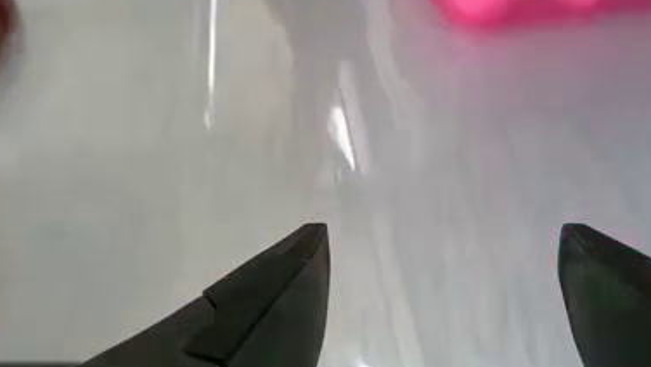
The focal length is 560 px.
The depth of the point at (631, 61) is 326 mm.
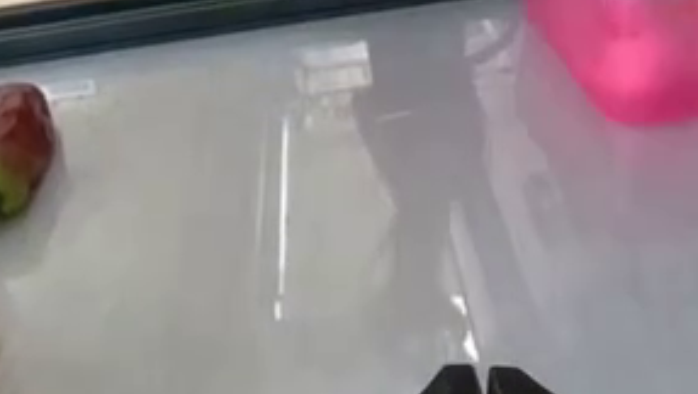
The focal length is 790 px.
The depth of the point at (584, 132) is 374 mm.
